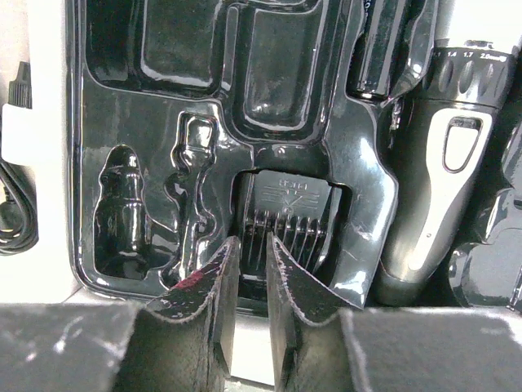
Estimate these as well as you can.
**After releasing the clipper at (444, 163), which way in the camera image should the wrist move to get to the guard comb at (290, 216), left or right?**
left

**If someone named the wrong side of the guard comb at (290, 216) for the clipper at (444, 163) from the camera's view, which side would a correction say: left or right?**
right

